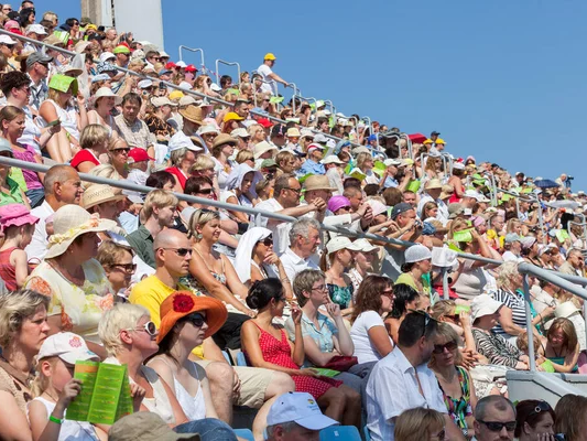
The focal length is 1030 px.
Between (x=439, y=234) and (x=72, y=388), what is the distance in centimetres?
798

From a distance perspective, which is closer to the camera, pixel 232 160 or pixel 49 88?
pixel 49 88

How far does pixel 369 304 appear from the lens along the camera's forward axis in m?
8.04

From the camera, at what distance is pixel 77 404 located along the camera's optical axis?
4.22 m

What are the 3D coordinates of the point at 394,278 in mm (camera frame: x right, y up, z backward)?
(1073, -612, -10912)

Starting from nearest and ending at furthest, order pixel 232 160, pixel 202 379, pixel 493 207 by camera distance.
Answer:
pixel 202 379 → pixel 232 160 → pixel 493 207

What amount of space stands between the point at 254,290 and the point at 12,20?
9.88 meters

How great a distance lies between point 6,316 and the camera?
4.81m

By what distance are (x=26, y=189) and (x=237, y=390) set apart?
108 inches

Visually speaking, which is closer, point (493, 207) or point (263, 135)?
point (263, 135)

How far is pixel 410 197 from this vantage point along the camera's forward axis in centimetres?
1344

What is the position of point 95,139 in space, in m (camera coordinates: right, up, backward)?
(-1.79, 0.73, -9.32)

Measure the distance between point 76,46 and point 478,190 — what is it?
9862 millimetres

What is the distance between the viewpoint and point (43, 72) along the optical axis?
11465mm

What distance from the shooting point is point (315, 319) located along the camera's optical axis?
770 centimetres

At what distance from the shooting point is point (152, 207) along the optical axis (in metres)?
7.95

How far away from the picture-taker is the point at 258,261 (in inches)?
343

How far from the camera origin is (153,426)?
3.96m

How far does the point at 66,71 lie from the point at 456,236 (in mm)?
5092

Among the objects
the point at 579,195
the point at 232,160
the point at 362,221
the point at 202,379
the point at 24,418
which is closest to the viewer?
the point at 24,418

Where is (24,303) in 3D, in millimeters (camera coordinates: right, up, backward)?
(-1268, -392, -4865)

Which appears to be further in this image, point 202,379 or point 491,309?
point 491,309

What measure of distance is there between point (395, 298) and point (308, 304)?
942 mm
